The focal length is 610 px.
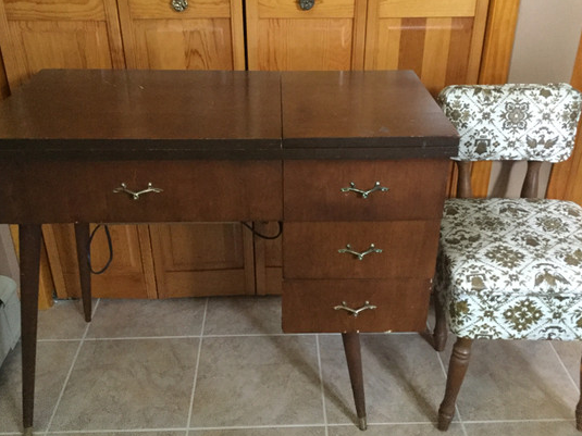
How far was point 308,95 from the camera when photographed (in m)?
1.37

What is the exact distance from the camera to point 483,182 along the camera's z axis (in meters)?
1.79

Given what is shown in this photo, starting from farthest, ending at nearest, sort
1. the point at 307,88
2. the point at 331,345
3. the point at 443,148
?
the point at 331,345, the point at 307,88, the point at 443,148

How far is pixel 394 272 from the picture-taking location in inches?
50.4

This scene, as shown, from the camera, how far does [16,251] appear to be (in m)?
1.81

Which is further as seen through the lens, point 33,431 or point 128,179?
point 33,431

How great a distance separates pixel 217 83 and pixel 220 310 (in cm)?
78

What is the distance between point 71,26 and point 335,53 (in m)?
0.68

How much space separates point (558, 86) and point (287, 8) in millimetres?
717

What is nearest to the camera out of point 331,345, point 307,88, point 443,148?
point 443,148

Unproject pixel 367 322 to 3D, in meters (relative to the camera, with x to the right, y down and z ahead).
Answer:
(0.17, 0.23, 1.34)

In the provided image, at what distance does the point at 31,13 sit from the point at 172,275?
0.84 metres

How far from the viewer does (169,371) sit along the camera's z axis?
1.69 metres

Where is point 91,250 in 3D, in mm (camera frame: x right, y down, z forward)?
(-601, 99, 1852)

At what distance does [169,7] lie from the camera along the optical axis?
5.06ft

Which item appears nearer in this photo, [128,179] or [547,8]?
[128,179]

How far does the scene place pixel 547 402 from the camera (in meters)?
1.58

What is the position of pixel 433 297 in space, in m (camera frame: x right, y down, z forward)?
(0.42, 0.23, 1.77)

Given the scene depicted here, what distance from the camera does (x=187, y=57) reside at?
1.60m

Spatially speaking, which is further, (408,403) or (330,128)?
(408,403)

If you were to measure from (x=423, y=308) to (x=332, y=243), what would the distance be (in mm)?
264

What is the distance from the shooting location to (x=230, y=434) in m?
1.50

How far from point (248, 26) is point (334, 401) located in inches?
39.3
